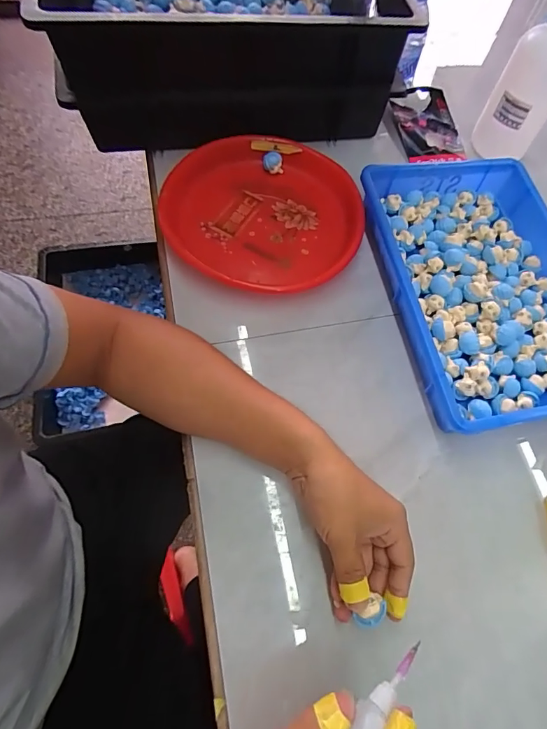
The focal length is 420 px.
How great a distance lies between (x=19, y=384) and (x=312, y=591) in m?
0.312

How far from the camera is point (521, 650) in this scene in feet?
1.207

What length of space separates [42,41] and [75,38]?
1.605 m

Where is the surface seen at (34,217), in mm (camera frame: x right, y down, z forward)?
(-731, -467, 1412)

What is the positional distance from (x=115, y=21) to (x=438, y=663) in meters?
0.689

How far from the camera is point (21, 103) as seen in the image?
159.7cm

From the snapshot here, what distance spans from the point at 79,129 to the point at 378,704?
6.016 feet

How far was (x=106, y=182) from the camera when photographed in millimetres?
1498

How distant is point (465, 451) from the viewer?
1.459 feet

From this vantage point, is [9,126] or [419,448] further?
[9,126]

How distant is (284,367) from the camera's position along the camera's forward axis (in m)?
0.480

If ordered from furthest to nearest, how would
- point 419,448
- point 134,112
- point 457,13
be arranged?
point 457,13, point 134,112, point 419,448

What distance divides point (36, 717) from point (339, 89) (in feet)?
2.466

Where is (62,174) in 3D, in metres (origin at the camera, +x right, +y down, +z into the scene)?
(-0.696, -0.648, 1.506)

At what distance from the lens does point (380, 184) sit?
1.851 ft

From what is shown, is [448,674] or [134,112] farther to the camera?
[134,112]

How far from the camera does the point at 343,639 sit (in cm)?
38.4

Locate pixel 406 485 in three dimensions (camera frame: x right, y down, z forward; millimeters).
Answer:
(143, 125, 434)

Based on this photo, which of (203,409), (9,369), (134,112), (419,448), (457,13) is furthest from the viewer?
(457,13)

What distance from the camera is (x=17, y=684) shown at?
397 millimetres

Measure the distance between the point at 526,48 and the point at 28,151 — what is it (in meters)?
1.563

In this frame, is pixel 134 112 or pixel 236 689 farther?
pixel 134 112

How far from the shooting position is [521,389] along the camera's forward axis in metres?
0.461
